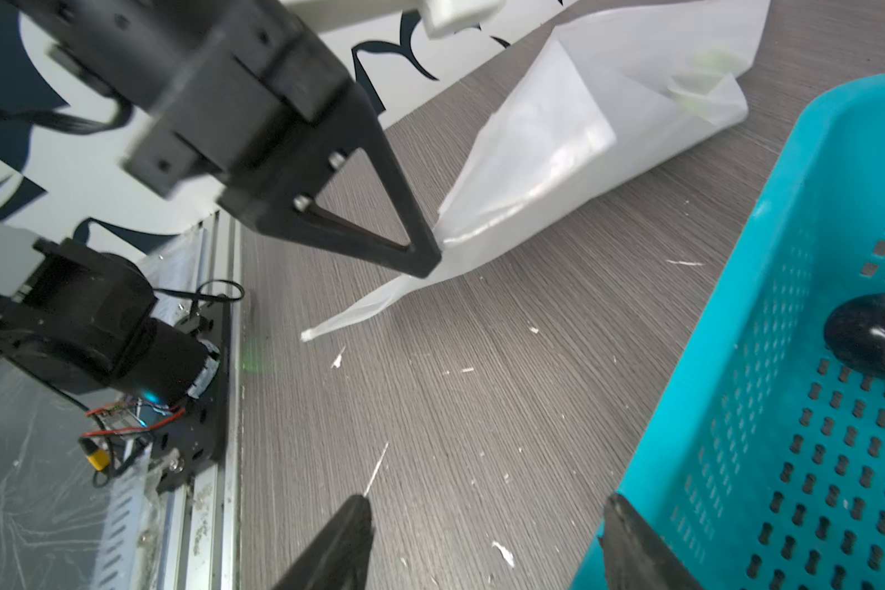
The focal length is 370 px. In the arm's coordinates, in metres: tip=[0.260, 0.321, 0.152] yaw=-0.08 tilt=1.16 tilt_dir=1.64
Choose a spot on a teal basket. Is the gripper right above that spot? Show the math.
Teal basket: at (847, 501)
Where the gripper would land: (580, 565)
Error right in the picture: about 0.126 m
Error up in the picture: about 0.021 m
Picture right, in the arm's axes = (cos(yaw), sin(yaw)) = (cos(-0.08), sin(-0.08)) = (0.997, -0.080)
Picture up, in the arm's axes = (-sin(yaw), cos(yaw)) = (0.080, 0.997)
Move = error right * picture right + error up * picture up = 0.126 * (0.997, -0.080) + 0.021 * (0.080, 0.997) = (0.127, 0.011) m
Target = tip + move = (0.260, 0.321) + (0.127, 0.011) = (0.387, 0.332) m
Distance to move = sqrt(0.127^2 + 0.011^2) = 0.127 m
Lined up (within 0.02 m)? 0.127 >= 0.02, so no
